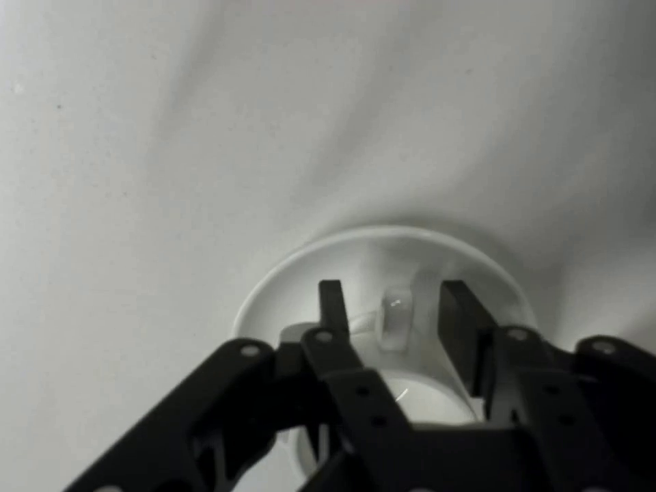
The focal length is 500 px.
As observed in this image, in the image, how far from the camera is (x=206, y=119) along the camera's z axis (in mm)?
174

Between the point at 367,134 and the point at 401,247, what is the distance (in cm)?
4.4

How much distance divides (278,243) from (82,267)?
83 mm

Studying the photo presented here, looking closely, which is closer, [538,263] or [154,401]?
[538,263]

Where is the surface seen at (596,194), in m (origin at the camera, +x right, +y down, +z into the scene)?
(0.096, -0.019, 0.186)

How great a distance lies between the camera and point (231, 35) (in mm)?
162

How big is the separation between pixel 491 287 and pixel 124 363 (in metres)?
0.16

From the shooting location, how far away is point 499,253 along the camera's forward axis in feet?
0.65

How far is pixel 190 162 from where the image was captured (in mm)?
181

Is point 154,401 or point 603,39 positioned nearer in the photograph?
point 603,39

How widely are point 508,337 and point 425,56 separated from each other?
9.3cm

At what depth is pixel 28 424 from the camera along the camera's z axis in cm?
24.5

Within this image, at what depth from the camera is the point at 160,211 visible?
19.0 centimetres

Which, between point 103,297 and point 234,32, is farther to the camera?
point 103,297

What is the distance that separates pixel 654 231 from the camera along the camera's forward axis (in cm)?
19.2

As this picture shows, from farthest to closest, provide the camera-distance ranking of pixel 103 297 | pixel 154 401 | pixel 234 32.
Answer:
pixel 154 401 > pixel 103 297 > pixel 234 32

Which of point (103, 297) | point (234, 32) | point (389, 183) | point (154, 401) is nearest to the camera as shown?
point (234, 32)

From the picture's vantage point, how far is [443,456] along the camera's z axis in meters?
0.09

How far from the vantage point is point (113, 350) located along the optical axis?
0.22 m

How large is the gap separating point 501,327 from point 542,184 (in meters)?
0.07

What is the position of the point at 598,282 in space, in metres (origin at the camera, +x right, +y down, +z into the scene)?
(0.106, 0.014, 0.202)

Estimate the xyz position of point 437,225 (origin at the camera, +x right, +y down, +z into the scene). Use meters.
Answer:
(0.041, -0.008, 0.191)

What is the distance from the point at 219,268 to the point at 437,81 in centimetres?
10.7
